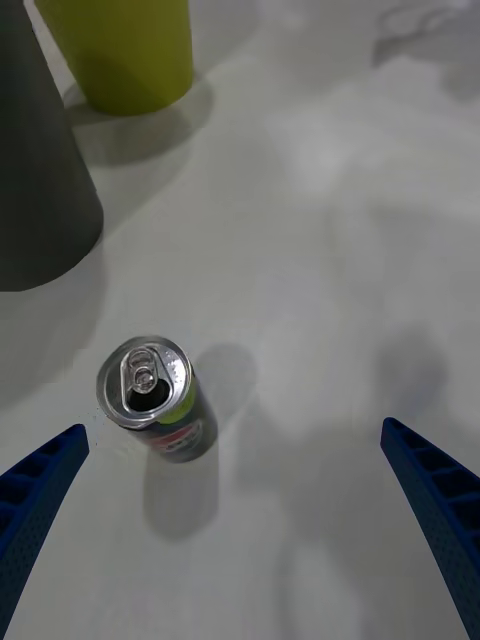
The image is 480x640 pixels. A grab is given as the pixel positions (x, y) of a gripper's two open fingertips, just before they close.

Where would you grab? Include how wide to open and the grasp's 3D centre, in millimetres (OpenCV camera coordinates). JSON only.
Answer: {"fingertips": [[107, 440], [205, 358]], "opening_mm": 75, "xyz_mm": [-49, 46, 237]}

